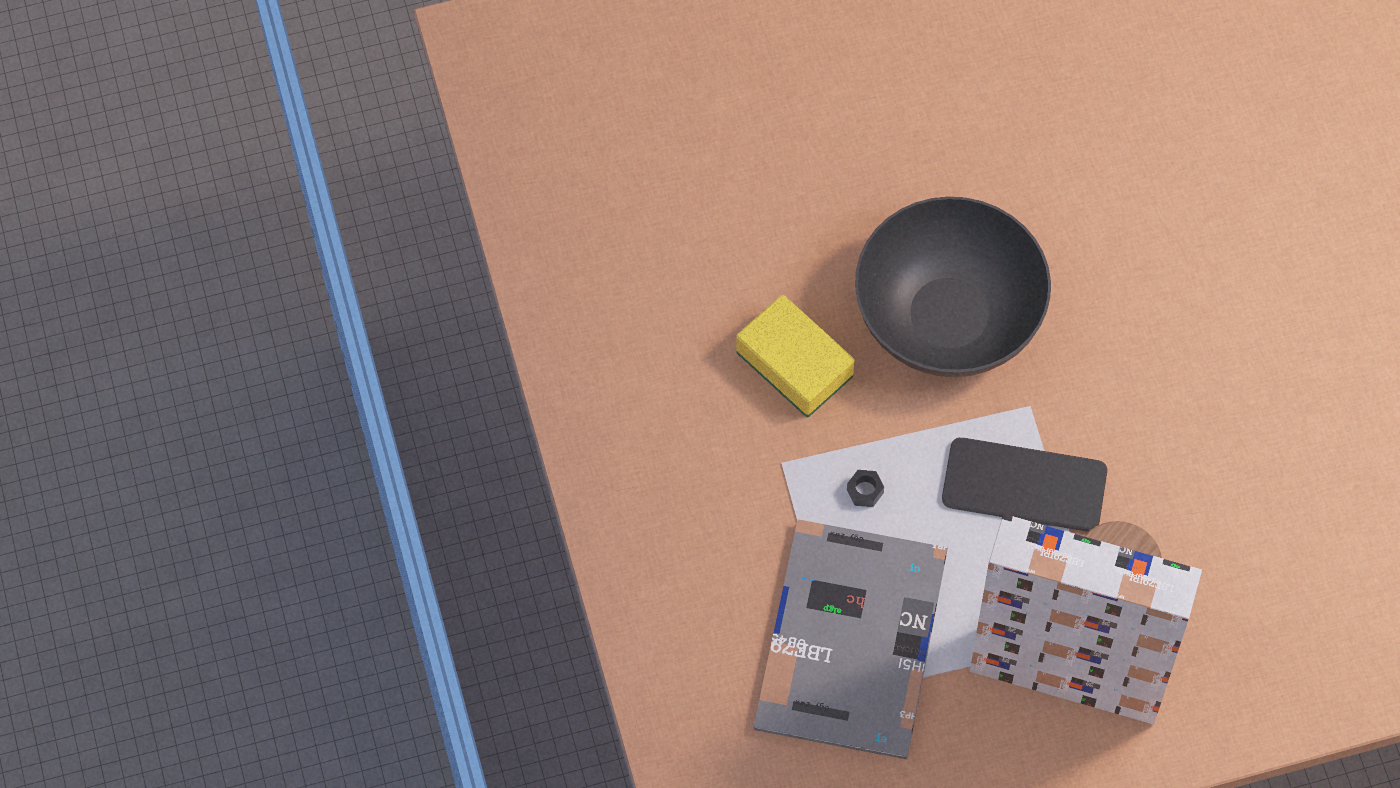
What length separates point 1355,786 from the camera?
13.559 feet

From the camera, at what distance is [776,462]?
3490 mm

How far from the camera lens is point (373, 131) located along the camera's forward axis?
451.1 cm

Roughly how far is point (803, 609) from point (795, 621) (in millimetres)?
15

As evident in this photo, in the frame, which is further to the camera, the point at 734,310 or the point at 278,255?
the point at 278,255

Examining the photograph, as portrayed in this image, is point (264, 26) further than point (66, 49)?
No

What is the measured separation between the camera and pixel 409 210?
446.3 centimetres

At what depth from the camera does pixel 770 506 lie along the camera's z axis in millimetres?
3470

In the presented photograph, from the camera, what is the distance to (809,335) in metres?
3.502

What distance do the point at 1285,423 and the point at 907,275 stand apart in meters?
0.408

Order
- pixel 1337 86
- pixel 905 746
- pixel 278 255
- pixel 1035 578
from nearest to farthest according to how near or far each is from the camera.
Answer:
1. pixel 1035 578
2. pixel 905 746
3. pixel 1337 86
4. pixel 278 255

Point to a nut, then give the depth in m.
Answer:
(870, 479), 3.468 m

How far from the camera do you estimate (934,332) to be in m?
3.542

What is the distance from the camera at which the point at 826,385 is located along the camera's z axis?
11.421 feet

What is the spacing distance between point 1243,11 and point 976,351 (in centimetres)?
49.6

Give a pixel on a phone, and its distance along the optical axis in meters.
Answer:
[1024,484], 3.466 meters

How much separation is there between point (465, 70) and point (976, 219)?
1.861 ft

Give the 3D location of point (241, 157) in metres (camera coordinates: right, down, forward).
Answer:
(-0.590, -0.304, 4.497)

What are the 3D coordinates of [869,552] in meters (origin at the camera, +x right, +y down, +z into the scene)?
(0.167, 0.156, 3.436)
